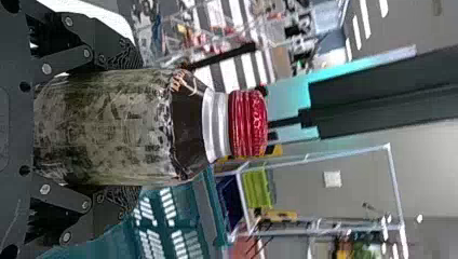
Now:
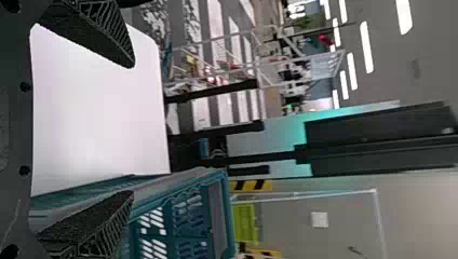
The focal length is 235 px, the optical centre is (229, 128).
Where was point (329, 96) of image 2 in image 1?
[343, 46]
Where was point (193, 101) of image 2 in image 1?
[194, 73]
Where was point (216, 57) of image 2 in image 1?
[213, 21]
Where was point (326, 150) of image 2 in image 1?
[332, 112]
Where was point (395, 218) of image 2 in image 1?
[411, 171]
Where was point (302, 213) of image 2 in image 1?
[315, 175]
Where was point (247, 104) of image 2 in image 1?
[253, 67]
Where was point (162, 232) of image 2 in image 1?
[154, 223]
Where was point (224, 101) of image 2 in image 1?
[227, 68]
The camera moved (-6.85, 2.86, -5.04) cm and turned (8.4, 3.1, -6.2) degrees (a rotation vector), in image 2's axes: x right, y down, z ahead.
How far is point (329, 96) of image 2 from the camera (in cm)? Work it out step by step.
Match in image 1: (343, 46)
Lens distortion: small
Corrected for the turn = (343, 46) rotated by (-8.4, -3.1, 6.2) degrees = (330, 96)
Disparity in x = 330 - 329 = 1 px, too small to triangulate
Estimated depth ≈ 676.3 cm
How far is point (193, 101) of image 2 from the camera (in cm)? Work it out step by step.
Match in image 1: (194, 73)
Lens distortion: small
Corrected for the turn = (194, 73) rotated by (-8.4, -3.1, 6.2) degrees = (186, 104)
Disparity in x = 186 - 193 = -7 px, too small to triangulate
Estimated depth ≈ 271.1 cm
